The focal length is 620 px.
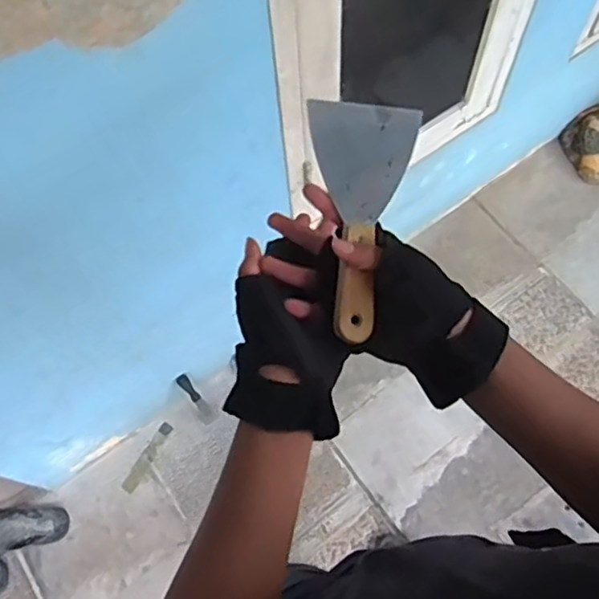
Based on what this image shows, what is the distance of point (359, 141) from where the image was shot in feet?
1.62

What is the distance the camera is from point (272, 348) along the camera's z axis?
0.48 meters

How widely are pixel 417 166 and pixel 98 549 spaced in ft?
4.25

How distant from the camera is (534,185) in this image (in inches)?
78.41

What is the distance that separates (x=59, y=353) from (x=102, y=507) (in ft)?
2.20

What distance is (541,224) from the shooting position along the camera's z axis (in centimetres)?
194.8

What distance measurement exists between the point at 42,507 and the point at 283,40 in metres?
1.38

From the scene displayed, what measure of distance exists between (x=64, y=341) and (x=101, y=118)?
0.51 metres

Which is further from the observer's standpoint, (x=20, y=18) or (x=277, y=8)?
(x=277, y=8)

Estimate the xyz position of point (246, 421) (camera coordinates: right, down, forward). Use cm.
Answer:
(-4.1, 9.4, 47.5)

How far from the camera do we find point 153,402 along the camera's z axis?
157.2 centimetres

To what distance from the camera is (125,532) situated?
5.357ft

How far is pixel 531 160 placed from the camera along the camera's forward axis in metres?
2.00

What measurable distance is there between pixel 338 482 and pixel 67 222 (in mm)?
1033

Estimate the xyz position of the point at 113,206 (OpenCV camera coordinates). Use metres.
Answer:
(-0.285, -0.142, 0.945)

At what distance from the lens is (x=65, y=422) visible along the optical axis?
4.558 ft

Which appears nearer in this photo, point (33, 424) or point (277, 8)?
point (277, 8)

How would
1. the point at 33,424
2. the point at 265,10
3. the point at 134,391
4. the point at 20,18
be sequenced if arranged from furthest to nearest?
the point at 134,391 > the point at 33,424 > the point at 265,10 > the point at 20,18

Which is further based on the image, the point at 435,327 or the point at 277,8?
the point at 277,8

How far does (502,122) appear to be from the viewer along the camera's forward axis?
1.69 m

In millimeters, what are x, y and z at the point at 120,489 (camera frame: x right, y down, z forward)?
(-485, 515, 1669)

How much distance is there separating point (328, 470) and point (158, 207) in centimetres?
92.6

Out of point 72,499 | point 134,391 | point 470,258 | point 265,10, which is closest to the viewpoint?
point 265,10
